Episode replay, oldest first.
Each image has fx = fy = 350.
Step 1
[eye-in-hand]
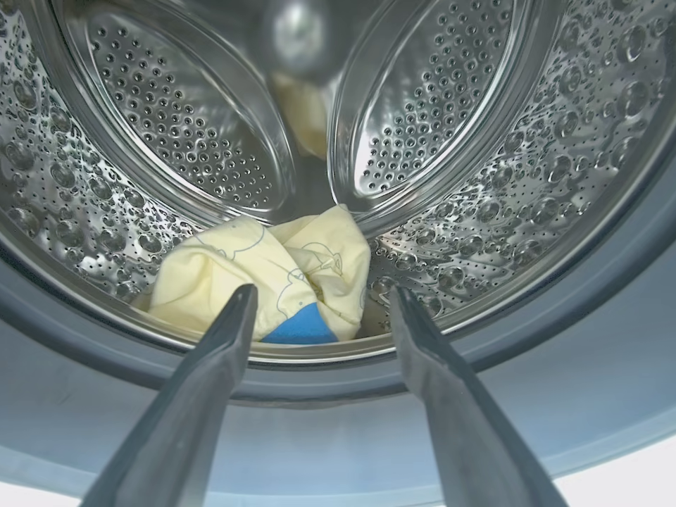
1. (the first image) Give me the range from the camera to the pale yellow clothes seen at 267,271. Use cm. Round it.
Around 29 centimetres
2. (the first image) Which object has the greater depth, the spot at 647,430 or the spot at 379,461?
The spot at 379,461
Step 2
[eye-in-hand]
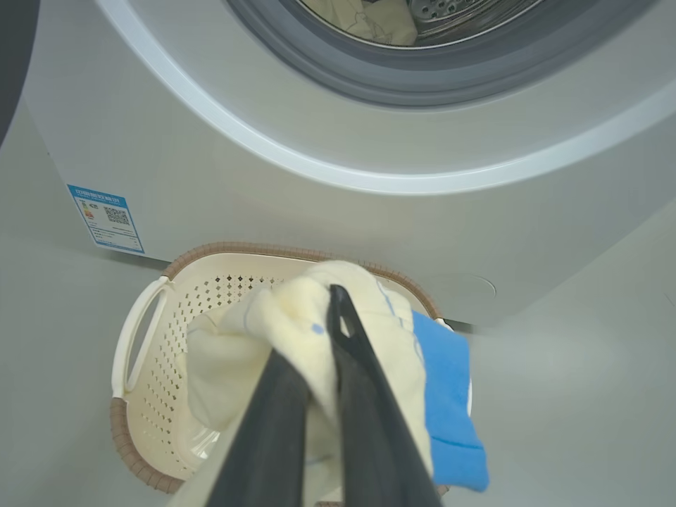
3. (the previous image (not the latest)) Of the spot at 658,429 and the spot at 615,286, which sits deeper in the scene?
The spot at 615,286
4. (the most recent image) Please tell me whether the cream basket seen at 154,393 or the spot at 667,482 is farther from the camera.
The spot at 667,482
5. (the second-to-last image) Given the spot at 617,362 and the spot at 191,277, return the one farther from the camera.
The spot at 191,277
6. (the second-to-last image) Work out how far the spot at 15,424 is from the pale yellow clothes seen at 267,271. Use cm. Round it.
Around 18 centimetres
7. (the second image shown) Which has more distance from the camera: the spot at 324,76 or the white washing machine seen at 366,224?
The white washing machine seen at 366,224
